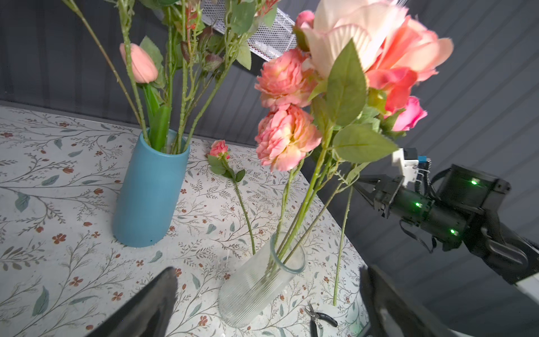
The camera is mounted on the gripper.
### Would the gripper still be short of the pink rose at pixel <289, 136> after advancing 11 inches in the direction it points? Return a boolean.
false

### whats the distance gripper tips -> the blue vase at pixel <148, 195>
The gap is 11.0 inches.

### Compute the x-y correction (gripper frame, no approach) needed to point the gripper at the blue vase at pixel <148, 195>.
It's 7.4 inches to the left and 3.2 inches down.

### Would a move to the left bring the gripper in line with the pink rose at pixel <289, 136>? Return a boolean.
false

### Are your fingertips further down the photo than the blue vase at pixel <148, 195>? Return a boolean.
True.

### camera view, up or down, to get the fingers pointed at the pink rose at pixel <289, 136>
Up.

